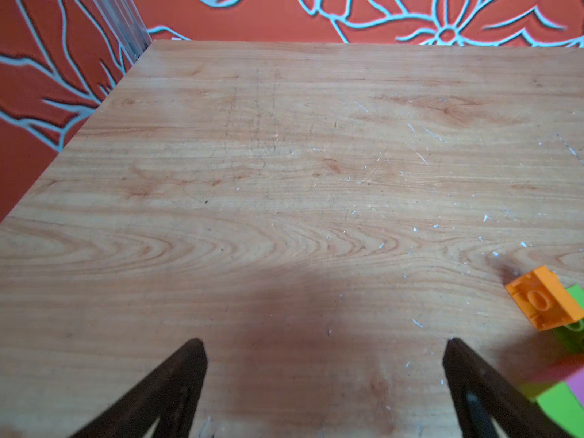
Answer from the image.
### Not the length, the width: how wide is the orange brick seen at (549, 306), in cm? Format: JSON
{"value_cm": 3.2}

